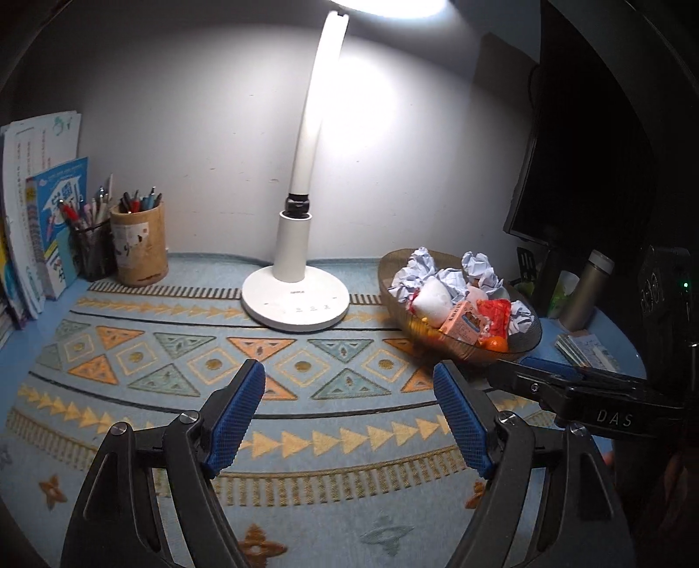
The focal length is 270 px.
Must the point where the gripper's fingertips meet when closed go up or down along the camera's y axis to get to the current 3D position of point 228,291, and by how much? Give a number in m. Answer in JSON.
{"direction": "up", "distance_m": 0.035}

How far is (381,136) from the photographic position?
0.383 meters

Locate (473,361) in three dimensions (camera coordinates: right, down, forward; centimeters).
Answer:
(14.4, 7.9, 27.3)

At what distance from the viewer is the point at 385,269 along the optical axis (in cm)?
40.0

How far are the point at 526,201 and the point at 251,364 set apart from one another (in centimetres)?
48.1

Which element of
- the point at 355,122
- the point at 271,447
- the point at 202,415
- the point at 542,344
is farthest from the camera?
the point at 542,344

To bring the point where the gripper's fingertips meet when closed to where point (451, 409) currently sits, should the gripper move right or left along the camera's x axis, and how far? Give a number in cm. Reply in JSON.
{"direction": "right", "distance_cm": 4.1}

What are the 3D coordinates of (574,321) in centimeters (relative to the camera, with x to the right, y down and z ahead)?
(52.9, 6.9, 45.5)

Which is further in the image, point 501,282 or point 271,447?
point 501,282

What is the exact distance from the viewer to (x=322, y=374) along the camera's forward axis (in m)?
0.284

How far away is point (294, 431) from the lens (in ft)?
0.711

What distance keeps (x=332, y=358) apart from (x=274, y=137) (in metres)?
0.332

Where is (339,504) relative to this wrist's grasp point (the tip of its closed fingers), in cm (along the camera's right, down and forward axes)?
(-0.5, 13.4, 3.3)

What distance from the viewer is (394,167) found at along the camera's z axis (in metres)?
0.416

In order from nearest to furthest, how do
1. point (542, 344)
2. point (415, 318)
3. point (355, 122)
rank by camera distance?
point (415, 318) < point (355, 122) < point (542, 344)

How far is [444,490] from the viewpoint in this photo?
180 millimetres

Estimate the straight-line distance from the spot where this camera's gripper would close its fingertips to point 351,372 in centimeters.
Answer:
17.4

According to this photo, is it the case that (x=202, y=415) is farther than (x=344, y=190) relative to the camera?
No

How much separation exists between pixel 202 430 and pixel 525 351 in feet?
1.055

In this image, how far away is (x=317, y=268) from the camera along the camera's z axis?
18.65 inches

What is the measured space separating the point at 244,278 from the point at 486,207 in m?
0.489

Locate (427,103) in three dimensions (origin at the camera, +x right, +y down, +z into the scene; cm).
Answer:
(13.7, -31.9, 36.0)

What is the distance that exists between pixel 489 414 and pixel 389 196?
425 millimetres

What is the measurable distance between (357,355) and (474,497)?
21.3cm

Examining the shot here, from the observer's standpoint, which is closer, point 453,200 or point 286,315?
point 286,315

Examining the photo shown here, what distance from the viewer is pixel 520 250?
0.532 m

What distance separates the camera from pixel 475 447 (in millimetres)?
67
